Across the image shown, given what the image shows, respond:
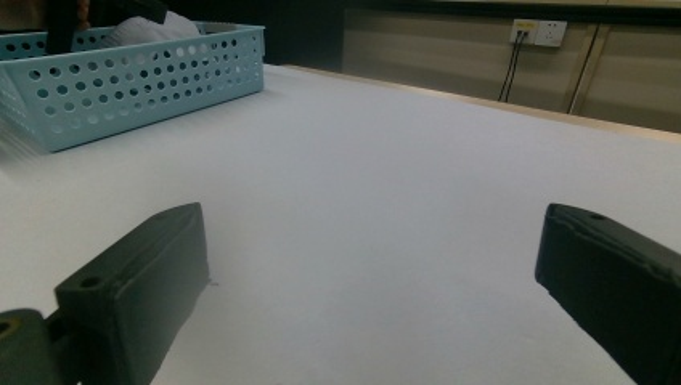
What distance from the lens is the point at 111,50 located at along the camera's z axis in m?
0.329

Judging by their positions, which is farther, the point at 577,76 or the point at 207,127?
the point at 577,76

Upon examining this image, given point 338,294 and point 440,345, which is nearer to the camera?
point 440,345

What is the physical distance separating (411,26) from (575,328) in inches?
61.48

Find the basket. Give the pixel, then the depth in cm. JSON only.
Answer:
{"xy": [129, 82], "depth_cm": 35.1}

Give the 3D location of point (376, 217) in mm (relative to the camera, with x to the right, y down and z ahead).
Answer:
(25, 17, 236)

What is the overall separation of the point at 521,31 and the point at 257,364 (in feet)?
4.793

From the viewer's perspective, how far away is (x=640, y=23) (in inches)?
32.45

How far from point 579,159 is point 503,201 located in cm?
11.2

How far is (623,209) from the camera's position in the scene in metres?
0.239

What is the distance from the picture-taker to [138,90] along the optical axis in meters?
0.362

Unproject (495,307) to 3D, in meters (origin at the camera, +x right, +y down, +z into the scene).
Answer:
(0.077, 0.057, 0.171)

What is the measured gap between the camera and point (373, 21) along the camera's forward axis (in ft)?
5.246

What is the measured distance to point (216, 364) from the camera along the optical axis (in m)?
0.148

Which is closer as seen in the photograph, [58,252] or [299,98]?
[58,252]

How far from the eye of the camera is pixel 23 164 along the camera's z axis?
30.6cm

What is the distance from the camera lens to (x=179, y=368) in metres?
0.147

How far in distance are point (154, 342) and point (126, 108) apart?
36.6 cm
